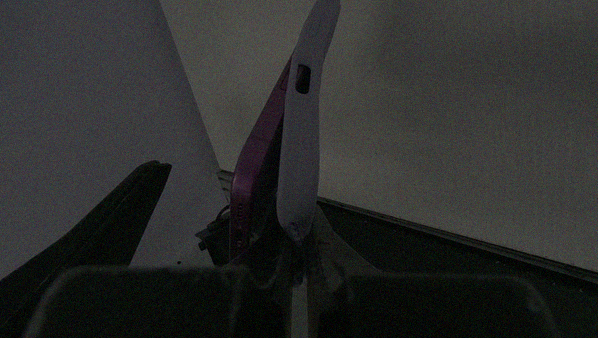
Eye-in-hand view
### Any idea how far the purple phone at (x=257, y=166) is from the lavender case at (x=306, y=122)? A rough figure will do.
2 cm

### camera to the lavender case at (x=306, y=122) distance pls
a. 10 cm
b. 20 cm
a

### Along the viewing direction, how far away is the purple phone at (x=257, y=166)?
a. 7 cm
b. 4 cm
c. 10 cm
c

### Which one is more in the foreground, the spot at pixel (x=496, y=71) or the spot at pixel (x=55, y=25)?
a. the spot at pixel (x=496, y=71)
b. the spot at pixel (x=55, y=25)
a

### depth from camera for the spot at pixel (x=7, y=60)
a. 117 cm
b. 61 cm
b

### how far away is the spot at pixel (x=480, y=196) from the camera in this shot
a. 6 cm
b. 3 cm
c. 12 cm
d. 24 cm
d

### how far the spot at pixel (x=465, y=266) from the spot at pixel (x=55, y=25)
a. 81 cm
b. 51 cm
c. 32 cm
a

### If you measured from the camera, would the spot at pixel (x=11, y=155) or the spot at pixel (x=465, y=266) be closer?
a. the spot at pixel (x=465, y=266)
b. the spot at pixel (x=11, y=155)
a

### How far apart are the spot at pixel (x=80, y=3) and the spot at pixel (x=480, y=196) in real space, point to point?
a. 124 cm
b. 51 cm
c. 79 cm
c

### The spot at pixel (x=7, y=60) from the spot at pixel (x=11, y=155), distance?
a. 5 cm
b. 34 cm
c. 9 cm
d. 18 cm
d

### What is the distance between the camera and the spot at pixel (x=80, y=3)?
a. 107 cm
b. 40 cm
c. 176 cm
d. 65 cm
d

